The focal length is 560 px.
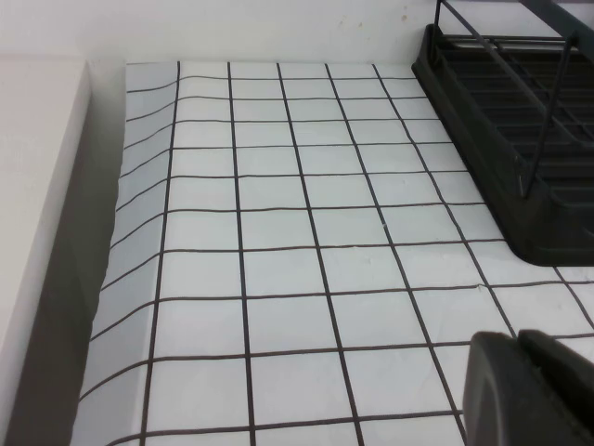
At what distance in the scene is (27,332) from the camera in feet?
1.026

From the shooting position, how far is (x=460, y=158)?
1.501 feet

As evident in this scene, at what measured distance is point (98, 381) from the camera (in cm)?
28.3

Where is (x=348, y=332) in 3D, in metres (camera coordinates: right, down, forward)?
(0.027, 0.057, 0.312)

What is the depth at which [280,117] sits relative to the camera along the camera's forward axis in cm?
49.5

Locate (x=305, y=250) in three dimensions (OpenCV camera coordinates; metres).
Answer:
(0.004, 0.014, 0.362)

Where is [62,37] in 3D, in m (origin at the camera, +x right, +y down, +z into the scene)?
(-0.228, -0.184, 0.550)

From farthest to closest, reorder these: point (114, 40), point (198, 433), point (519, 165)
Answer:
point (114, 40) > point (519, 165) > point (198, 433)

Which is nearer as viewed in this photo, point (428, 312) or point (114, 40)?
point (428, 312)

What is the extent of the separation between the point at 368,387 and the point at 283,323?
59 millimetres

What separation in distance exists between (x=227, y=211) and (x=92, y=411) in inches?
6.36

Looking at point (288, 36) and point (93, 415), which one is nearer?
point (93, 415)

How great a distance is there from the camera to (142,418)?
0.866ft

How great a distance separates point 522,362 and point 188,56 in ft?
1.750

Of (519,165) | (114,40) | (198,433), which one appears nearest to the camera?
(198,433)

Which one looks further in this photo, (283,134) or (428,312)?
(283,134)

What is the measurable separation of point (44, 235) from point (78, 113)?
0.175 metres

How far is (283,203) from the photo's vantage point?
1.307ft

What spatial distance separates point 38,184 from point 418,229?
268 mm

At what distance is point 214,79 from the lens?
54.2 centimetres

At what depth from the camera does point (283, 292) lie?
0.332 meters

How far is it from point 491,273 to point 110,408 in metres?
0.234

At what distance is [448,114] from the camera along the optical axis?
1.601 ft
